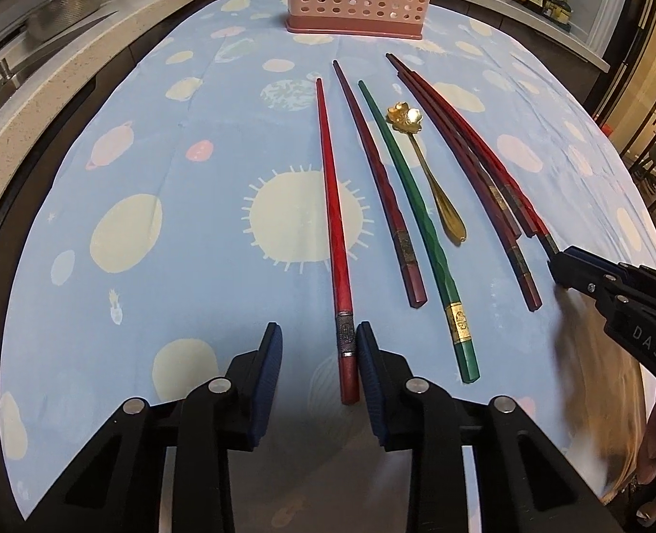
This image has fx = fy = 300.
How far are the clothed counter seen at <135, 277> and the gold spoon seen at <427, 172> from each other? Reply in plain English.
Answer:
185 mm or so.
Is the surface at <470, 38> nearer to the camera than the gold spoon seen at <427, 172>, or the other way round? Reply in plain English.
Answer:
The gold spoon seen at <427, 172> sits closer.
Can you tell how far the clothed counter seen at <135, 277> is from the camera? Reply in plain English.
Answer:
I'd estimate 131 mm.
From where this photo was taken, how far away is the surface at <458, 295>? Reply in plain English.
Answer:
Maybe 138 mm.
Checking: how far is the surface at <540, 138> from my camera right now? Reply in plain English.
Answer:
218 mm, roughly.
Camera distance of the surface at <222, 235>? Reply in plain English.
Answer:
It's roughly 146 mm from the lens.
